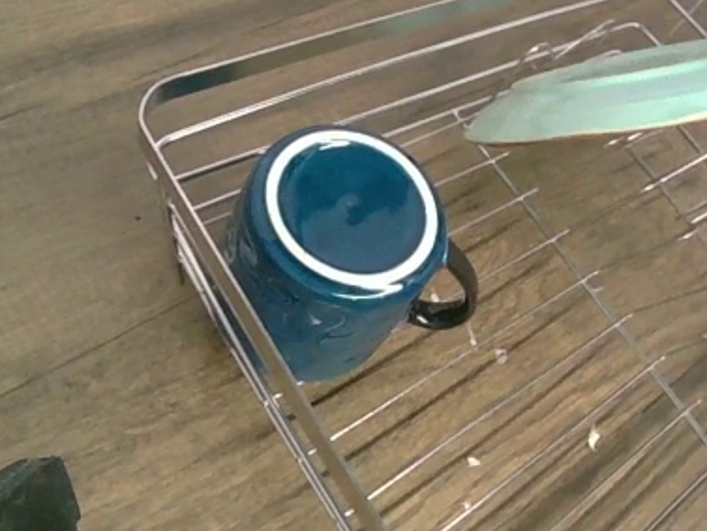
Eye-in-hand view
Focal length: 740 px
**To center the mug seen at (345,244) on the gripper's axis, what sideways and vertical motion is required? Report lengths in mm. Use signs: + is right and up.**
-25, -50

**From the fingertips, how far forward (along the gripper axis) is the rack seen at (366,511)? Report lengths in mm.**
101

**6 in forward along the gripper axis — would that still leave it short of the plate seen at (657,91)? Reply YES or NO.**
YES

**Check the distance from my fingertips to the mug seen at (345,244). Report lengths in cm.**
18.7

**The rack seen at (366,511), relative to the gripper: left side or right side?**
left

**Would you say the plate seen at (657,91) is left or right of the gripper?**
right

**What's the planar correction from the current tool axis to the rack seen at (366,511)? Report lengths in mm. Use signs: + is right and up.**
-15, -106

